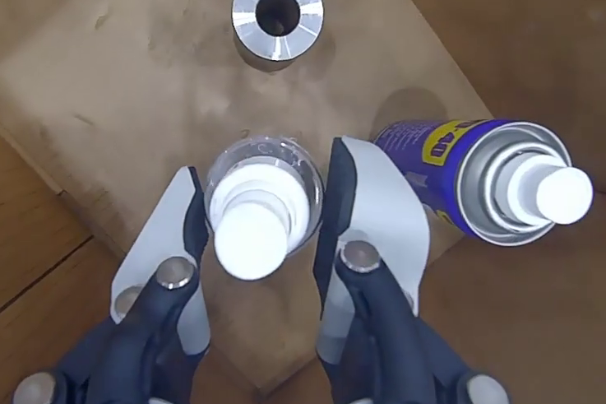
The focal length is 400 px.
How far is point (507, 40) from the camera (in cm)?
17.7
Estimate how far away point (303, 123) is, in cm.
23.4
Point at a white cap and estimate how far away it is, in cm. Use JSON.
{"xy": [538, 188], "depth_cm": 11.9}
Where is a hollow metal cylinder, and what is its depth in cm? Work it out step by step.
Location: (263, 0)
Edges: (233, 27), (322, 5)
Apparent size = √((322 - 233)² + (27 - 5)²) = 92 px
Physical size ≈ 4.0 cm
Depth = focal length × physical size / apparent size = 400 × 4.0 / 92 = 17.4 cm
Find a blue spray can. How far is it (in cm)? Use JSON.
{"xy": [505, 181], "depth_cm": 12.9}
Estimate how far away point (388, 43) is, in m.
0.23
